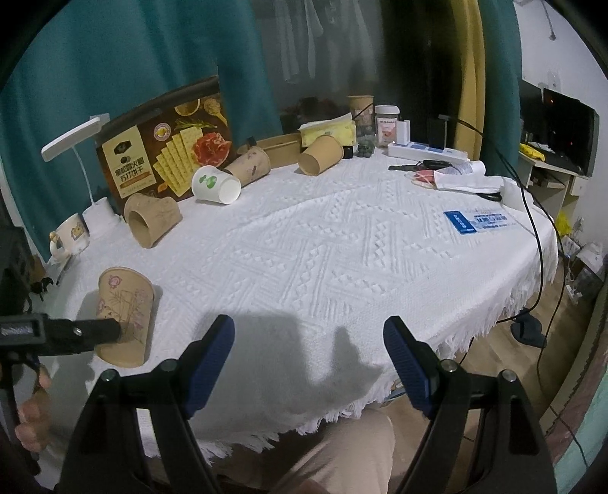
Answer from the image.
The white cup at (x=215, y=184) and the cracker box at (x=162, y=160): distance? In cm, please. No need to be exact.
18
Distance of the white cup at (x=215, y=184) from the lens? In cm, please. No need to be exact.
38
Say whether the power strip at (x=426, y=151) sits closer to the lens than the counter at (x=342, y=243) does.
No
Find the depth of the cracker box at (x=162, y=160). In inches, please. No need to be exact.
16
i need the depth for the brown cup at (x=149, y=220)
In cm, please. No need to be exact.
31
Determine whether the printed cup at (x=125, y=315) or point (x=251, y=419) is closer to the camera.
point (x=251, y=419)
